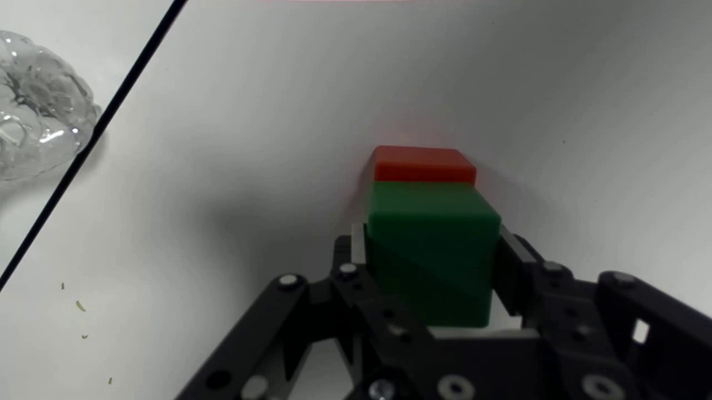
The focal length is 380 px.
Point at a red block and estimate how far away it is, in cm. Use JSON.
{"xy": [406, 164], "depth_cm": 19.0}
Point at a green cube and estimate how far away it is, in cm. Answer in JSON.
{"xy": [434, 221], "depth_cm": 14.5}
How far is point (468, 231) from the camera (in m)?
0.145
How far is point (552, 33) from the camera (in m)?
0.207
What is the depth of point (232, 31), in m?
0.219
